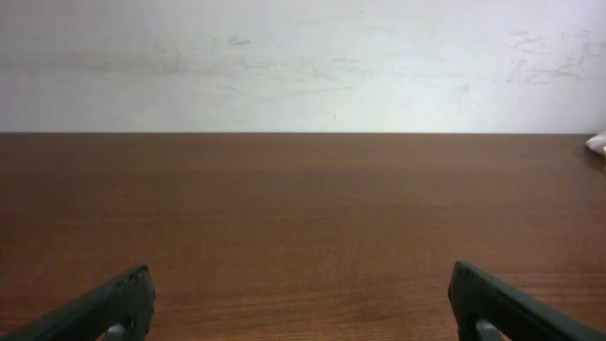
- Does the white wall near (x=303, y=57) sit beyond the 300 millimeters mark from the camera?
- yes
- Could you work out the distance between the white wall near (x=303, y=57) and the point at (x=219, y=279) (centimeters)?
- The straight-line distance between the white wall near (x=303, y=57) and the point at (x=219, y=279) is 42.6 centimeters.
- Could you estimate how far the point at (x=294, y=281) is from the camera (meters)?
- From where the picture was taken, the point at (x=294, y=281) is about 0.314 meters away.
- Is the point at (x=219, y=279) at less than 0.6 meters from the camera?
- yes
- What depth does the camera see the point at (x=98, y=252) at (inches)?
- The camera sees the point at (x=98, y=252) at a depth of 13.2 inches.
